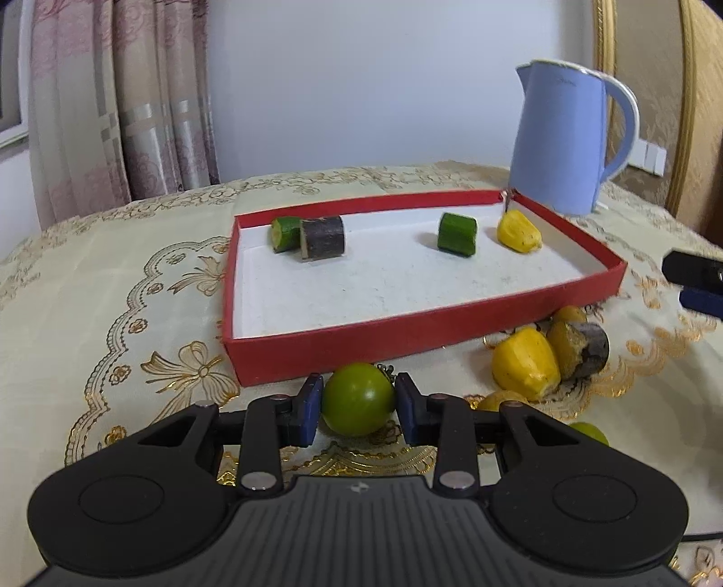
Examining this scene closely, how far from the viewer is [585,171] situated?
15.40 inches

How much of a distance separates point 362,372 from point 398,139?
1.049m

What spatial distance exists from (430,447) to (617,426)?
0.384 ft

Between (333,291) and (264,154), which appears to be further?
(264,154)

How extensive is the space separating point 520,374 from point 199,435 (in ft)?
0.505

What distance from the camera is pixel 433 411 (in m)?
0.101

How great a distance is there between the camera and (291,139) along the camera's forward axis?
106.2 centimetres

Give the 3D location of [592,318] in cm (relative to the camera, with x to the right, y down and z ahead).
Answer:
(18.9, 1.4, 22.8)

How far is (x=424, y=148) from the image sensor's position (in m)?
1.020

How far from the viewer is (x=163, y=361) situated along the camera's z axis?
0.191 m

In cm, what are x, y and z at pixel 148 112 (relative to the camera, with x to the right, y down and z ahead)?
(-51.8, -46.3, 61.6)

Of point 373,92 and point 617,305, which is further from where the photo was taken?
point 373,92

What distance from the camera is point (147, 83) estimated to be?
0.583m

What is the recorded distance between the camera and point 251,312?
23.0cm

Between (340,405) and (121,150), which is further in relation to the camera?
(121,150)

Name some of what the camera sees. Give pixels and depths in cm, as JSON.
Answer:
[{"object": "blue electric kettle", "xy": [565, 140], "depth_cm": 37.5}, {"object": "dark cylinder", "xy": [322, 237], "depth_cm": 26.6}, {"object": "round green fruit", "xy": [357, 398], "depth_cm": 13.0}, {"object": "yellow fruit", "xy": [524, 365], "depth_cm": 16.3}]

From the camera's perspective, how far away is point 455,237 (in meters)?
0.284

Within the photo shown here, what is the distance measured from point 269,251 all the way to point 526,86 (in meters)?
0.451
